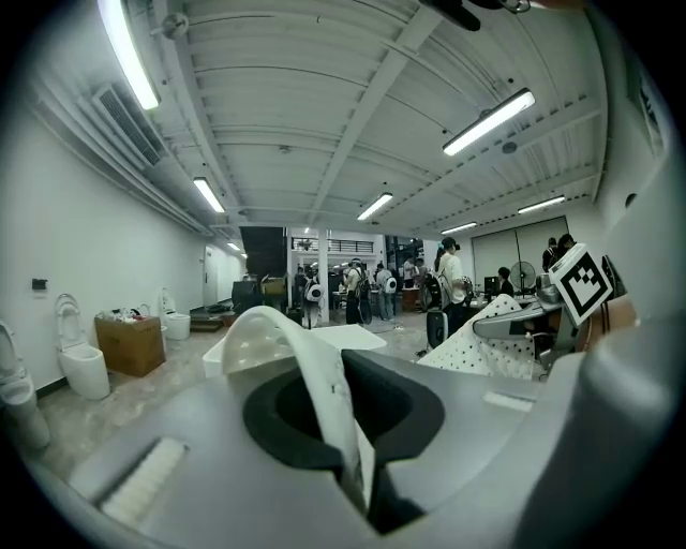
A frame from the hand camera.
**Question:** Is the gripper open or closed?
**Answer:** It looks at least partly open, with a gap between its dark pads.

**Question:** What's the depth to the surface at <337, 303> (metres)? Answer in JSON.
**Answer:** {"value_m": 4.92}

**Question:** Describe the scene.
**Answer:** This is a wide fisheye view of a large white room with long ceiling lights and exposed beams. Several toilets and a cardboard box stand along the left wall, while a number of people, some with backpacks, are gathered further back. In the foreground is a grey gripper with dark pads and a curved white object, and a black-and-white square marker is on the right.

**Question:** Tell me the depth offset from the surface at <467, 171> to the surface at <413, 296>. Use metres. Answer in JSON.
**Answer:** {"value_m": 3.47}

**Question:** Depth to the spot at pixel <364, 336>, please. Use metres. Answer in JSON.
**Answer:** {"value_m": 1.59}

**Question:** Guess how far the surface at <399, 198> is from the lens. Use metres. Answer in JSON.
**Answer:** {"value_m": 3.57}

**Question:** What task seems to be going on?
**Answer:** Possibly handling a toilet seat or lid

